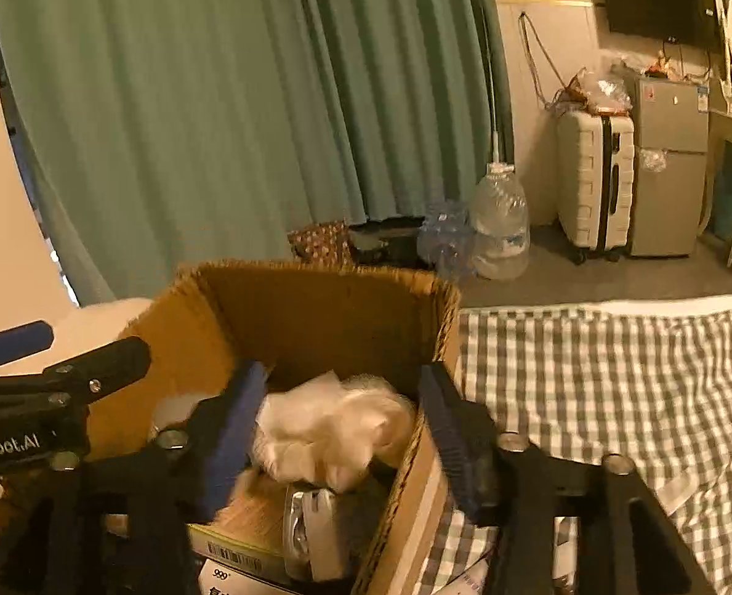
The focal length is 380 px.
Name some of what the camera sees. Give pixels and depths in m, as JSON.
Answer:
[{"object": "white crumpled wad", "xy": [337, 429], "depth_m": 0.220}, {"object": "checked cover", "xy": [651, 411], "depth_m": 0.250}]

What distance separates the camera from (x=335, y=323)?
275mm

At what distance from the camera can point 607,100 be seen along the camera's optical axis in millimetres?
1099

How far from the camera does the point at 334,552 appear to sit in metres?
0.158

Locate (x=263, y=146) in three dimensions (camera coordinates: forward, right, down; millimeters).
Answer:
(1265, -371, -546)

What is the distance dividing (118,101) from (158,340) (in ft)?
2.318

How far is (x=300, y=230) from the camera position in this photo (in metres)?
1.576

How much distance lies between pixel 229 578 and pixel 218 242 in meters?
0.963

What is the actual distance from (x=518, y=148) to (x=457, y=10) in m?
0.722

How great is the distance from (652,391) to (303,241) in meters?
1.406

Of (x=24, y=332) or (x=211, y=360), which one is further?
(x=211, y=360)

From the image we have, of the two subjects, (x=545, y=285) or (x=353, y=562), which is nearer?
(x=353, y=562)

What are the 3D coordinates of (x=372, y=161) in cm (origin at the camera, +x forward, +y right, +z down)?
(185.8, 3.6, -69.2)

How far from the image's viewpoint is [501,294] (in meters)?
1.377

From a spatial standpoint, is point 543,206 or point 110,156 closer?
point 110,156

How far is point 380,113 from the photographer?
172.8 cm

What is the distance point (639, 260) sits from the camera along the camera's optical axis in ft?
4.460

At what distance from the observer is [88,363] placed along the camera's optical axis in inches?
4.34
